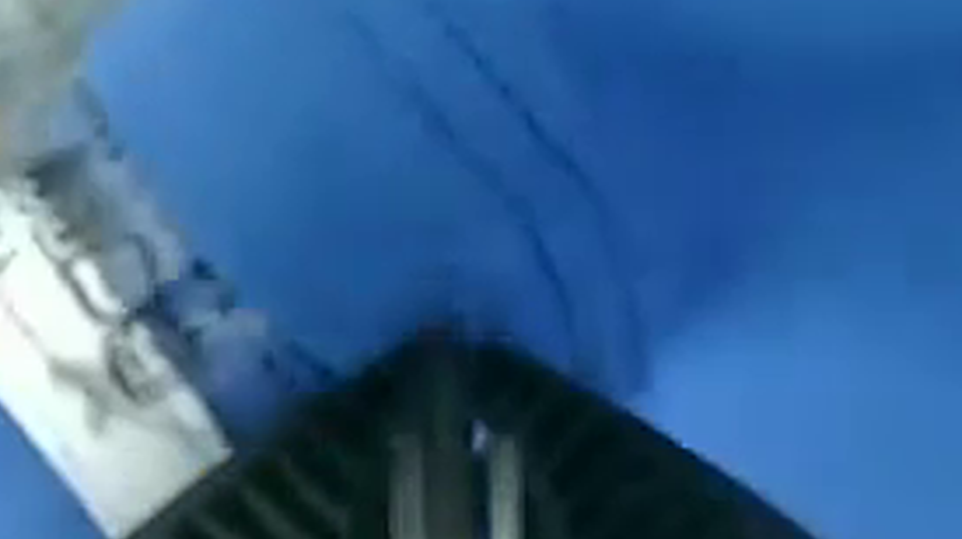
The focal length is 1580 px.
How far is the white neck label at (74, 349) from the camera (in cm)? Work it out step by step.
Actual span ≈ 1.3 cm
Endpoints: (5, 407), (142, 294)
Span in the image = sqrt((142 - 5)^2 + (407 - 294)^2) = 178 px
Distance from the camera = focal length * actual span / span in the image = 1580 * 1.3 / 178 = 11.5 cm
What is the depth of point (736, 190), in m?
0.120
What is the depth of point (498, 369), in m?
0.120
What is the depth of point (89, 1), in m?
0.126
